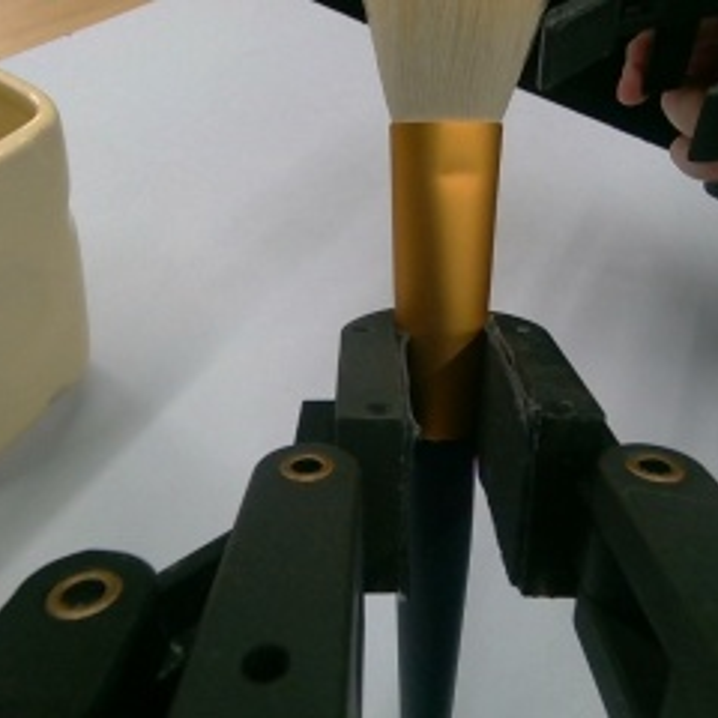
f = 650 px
Query: i need the depth for the brush at 450,43
Roughly is fine. Answer in a sentence.
Result: The z-distance from the camera to the brush at 450,43 is 3 inches.
Query: Verify: width of the gold ferrule at 447,154 > 1 inch? True or false?
Result: false
